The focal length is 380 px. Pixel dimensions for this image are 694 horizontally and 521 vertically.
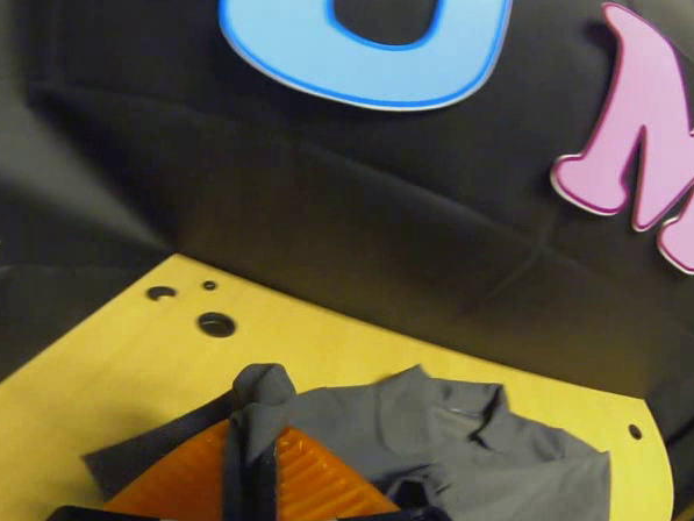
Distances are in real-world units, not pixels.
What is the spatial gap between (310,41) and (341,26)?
0.036 m

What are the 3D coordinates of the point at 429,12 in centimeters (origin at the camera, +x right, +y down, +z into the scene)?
(10.1, -26.9, 28.4)

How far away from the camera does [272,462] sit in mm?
101

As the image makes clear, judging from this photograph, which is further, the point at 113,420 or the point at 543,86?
the point at 543,86

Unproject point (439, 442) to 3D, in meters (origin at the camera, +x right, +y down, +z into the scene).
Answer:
(0.125, 0.242, 0.391)

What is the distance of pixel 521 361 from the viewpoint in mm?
547

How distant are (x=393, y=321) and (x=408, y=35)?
426mm

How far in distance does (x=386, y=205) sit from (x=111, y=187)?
39.4 centimetres

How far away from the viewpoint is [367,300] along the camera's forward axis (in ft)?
1.747

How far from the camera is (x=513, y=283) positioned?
464 mm

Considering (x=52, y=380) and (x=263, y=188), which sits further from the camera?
(x=263, y=188)

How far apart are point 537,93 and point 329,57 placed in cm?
22.2

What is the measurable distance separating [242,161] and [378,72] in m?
0.198

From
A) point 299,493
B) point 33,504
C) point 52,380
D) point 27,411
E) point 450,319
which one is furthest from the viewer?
point 450,319

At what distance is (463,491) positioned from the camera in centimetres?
32.6

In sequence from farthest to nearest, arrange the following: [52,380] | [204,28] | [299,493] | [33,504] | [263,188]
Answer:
1. [263,188]
2. [204,28]
3. [52,380]
4. [33,504]
5. [299,493]

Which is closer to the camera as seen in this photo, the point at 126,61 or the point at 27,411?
the point at 27,411

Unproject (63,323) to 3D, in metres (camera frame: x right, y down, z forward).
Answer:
(-0.480, 0.130, 0.497)

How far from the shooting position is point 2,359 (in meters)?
0.419

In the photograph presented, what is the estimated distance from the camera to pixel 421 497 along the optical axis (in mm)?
290

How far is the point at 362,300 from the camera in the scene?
535 millimetres

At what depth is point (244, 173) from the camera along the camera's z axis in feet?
1.398

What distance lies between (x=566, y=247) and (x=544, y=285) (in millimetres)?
69
